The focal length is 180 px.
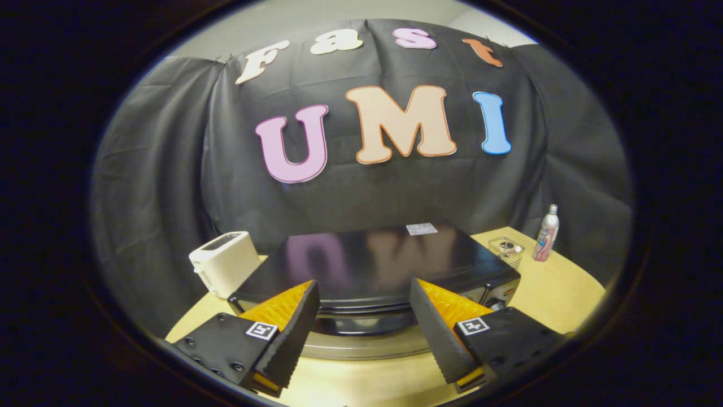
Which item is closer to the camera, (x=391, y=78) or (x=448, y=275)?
(x=448, y=275)

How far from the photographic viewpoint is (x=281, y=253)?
0.893 feet

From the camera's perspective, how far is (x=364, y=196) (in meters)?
0.619

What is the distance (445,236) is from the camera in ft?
0.893

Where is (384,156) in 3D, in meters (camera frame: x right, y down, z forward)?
(0.059, -0.203, 0.570)

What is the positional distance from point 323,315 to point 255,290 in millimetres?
89

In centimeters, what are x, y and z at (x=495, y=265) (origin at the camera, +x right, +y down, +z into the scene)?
(15.1, 7.3, 16.8)

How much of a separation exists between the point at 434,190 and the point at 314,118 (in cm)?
50.4

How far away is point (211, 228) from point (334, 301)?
2.983 feet

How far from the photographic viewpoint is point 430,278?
175mm

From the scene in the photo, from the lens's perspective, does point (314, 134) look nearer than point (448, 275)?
No

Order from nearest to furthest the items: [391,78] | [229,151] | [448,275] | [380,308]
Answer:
1. [380,308]
2. [448,275]
3. [391,78]
4. [229,151]

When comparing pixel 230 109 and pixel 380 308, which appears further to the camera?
pixel 230 109

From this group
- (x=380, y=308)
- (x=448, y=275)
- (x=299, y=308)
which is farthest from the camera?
(x=448, y=275)

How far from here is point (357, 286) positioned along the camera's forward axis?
0.183 meters

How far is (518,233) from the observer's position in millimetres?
545

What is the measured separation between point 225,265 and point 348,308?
42.1 cm

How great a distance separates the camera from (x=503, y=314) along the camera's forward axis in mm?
60

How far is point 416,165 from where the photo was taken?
57.8 centimetres

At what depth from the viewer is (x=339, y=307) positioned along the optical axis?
154 mm

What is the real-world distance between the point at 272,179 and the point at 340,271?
561 mm

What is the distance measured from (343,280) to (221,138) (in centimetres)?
86.2

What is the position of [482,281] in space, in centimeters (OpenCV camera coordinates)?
(11.9, 8.3, 14.9)
